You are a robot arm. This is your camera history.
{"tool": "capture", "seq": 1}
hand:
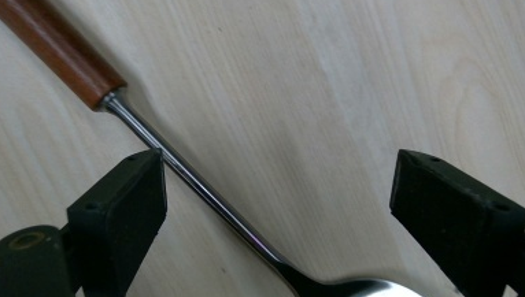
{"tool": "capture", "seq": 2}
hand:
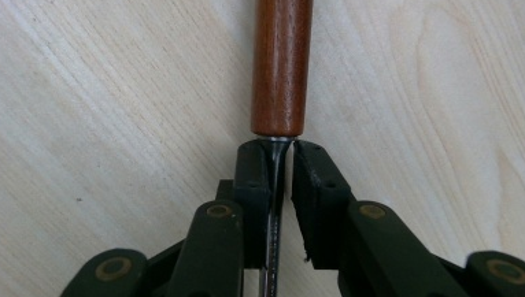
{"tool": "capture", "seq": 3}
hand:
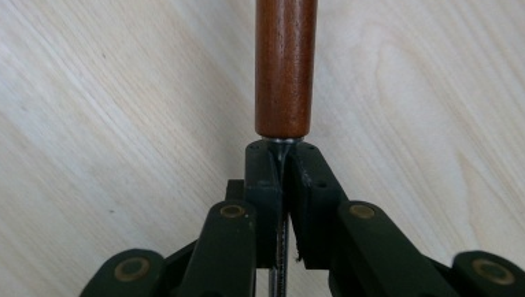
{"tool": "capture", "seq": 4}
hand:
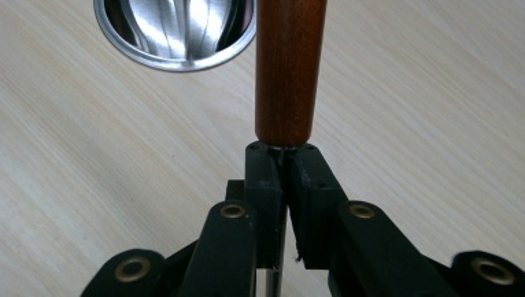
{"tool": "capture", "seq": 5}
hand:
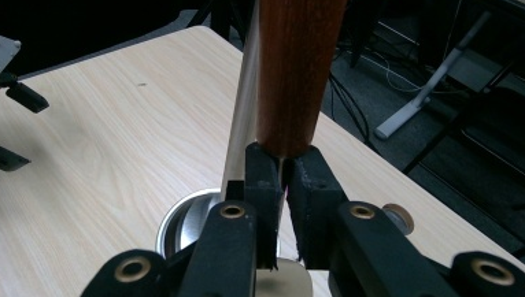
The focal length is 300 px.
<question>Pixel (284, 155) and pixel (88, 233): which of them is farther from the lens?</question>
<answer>pixel (88, 233)</answer>
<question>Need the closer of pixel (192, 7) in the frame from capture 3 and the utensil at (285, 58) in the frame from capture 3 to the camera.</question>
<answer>the utensil at (285, 58) in the frame from capture 3</answer>
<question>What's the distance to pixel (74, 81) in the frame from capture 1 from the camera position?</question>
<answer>11.4 cm</answer>
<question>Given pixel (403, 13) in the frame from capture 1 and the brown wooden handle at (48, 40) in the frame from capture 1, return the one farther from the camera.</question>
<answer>pixel (403, 13) in the frame from capture 1</answer>
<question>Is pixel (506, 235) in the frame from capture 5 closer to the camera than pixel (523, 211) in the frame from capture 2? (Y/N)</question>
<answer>N</answer>
